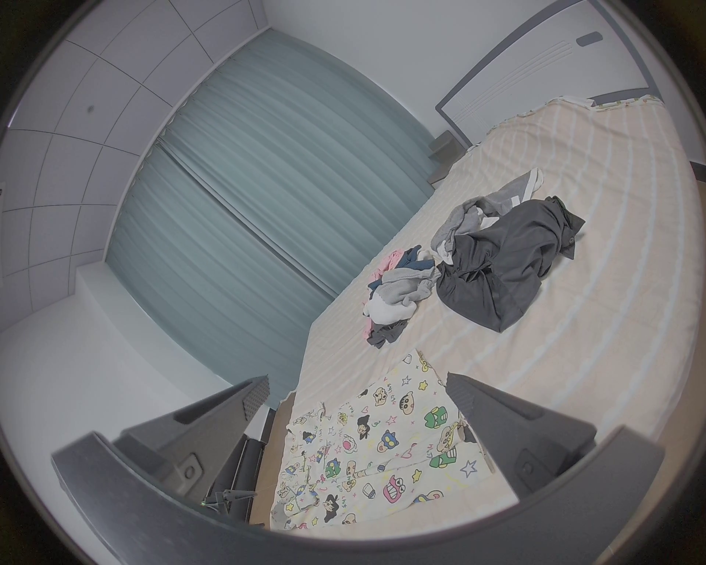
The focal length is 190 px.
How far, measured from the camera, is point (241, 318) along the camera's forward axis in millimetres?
1670

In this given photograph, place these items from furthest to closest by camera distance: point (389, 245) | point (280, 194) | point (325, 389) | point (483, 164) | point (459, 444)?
point (280, 194)
point (389, 245)
point (483, 164)
point (325, 389)
point (459, 444)

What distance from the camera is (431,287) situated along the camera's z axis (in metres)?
0.577

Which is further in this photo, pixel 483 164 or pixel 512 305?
pixel 483 164

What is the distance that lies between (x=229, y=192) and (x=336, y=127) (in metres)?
1.064

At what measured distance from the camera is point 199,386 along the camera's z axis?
58.60 inches

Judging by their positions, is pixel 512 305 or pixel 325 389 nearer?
pixel 512 305

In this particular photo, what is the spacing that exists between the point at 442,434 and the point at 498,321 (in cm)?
23.1

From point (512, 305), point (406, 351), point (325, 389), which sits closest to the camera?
point (512, 305)

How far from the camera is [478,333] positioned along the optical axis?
344mm

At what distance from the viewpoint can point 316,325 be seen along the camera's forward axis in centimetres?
139.3

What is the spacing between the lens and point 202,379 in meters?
1.563

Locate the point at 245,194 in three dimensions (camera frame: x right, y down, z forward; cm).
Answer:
(-90.0, -74.4, 138.7)

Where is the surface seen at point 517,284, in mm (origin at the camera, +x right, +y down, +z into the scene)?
(306, 4, 287)

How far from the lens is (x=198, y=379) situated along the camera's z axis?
5.019 ft

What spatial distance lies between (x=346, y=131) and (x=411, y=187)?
744mm

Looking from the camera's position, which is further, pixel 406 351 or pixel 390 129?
pixel 390 129

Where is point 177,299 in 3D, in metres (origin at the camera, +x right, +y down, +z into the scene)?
(-1.768, 0.168, 1.496)

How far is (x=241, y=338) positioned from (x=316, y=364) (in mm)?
1264

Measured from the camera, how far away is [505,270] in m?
0.315

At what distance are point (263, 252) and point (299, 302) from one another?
54.4 cm

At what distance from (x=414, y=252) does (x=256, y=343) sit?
1786mm

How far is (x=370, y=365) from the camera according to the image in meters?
0.571
